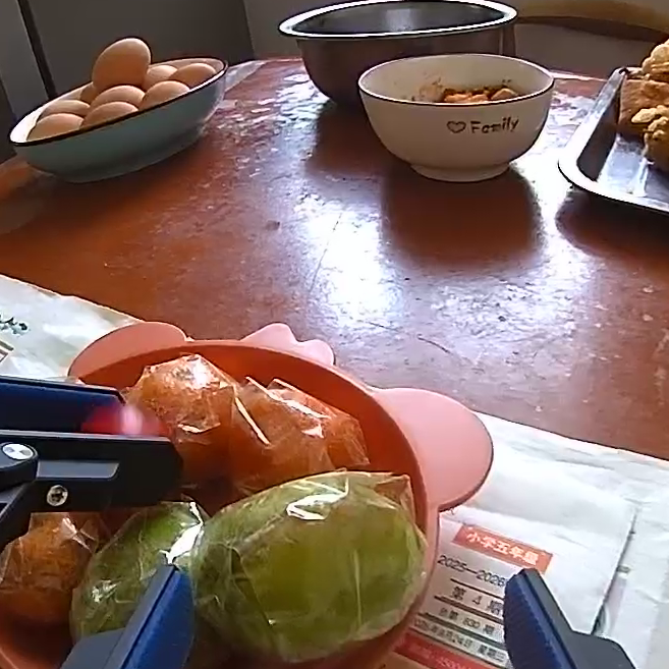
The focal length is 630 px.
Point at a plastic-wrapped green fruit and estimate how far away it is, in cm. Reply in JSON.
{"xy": [312, 565], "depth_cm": 12.3}
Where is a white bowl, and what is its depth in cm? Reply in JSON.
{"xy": [453, 143], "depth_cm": 30.8}
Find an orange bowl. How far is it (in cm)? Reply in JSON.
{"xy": [419, 432], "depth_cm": 18.3}
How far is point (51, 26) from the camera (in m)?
0.708
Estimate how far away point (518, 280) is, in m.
0.273
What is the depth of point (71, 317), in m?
0.287
